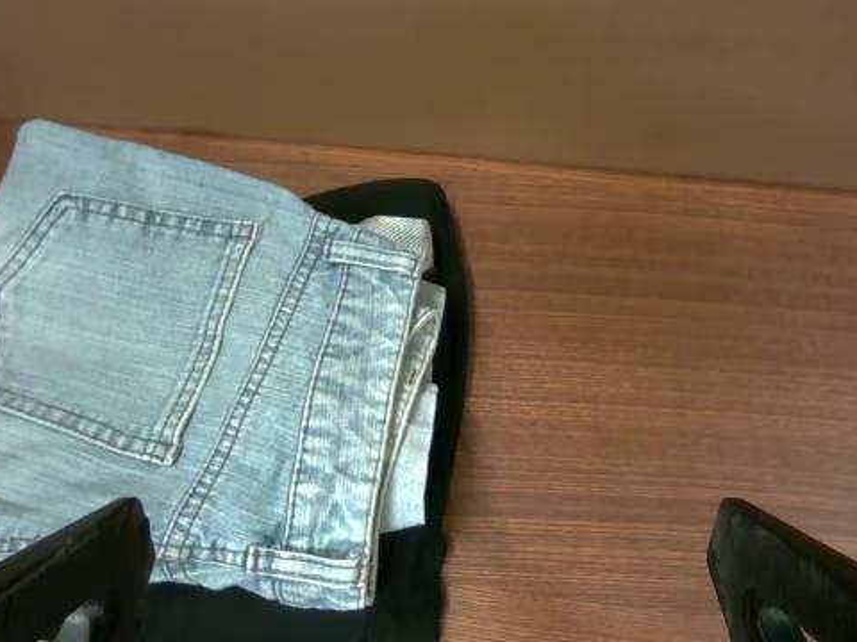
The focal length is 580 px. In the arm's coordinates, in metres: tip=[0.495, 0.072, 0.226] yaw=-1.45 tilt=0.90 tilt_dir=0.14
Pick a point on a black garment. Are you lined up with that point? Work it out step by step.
Black garment: pixel (193, 614)
Spot straight below the gripper: (443, 575)
Error right in the picture ≈ -0.118 m
Error up in the picture ≈ -0.019 m
Picture right, in the arm's axes = (cos(yaw), sin(yaw)) = (cos(-1.45), sin(-1.45)) = (0.121, -0.993)
Picture up, in the arm's axes = (-sin(yaw), cos(yaw)) = (0.993, 0.121)
Move = error right × picture right + error up × picture up = -0.118 × (0.121, -0.993) + (-0.019) × (0.993, 0.121) = (-0.033, 0.115) m
Target = tip + move = (0.495, 0.072) + (-0.033, 0.115) = (0.462, 0.187) m
Distance to move = √((-0.033)² + 0.115²) = 0.120 m
Lined up (within 0.02 m)? 0.120 ≥ 0.02, so no
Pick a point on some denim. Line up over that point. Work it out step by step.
Denim: pixel (166, 353)
Spot straight below the gripper: (443, 575)
Error right in the picture ≈ -0.133 m
Error up in the picture ≈ 0.096 m
Picture right, in the arm's axes = (cos(yaw), sin(yaw)) = (cos(-1.45), sin(-1.45)) = (0.121, -0.993)
Picture up, in the arm's axes = (-sin(yaw), cos(yaw)) = (0.993, 0.121)
Move = error right × picture right + error up × picture up = -0.133 × (0.121, -0.993) + 0.096 × (0.993, 0.121) = (0.079, 0.144) m
Target = tip + move = (0.495, 0.072) + (0.079, 0.144) = (0.574, 0.216) m
Distance to move = √(0.079² + 0.144²) = 0.164 m
Lined up to begin with (within 0.02 m)? 0.164 ≥ 0.02, so no
